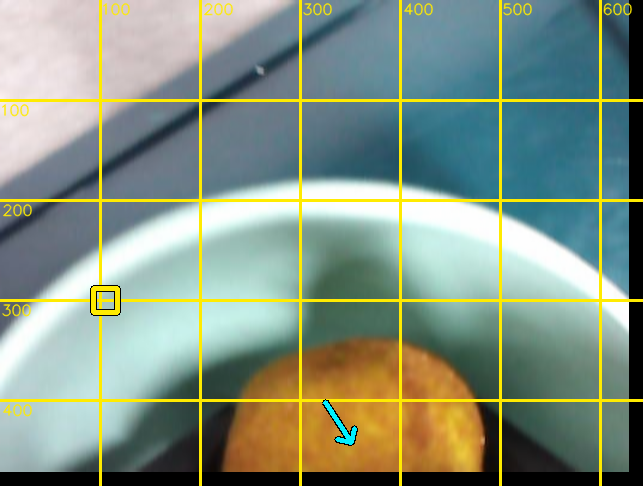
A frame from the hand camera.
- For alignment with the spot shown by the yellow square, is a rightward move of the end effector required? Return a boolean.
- false
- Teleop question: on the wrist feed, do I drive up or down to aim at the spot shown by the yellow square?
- up
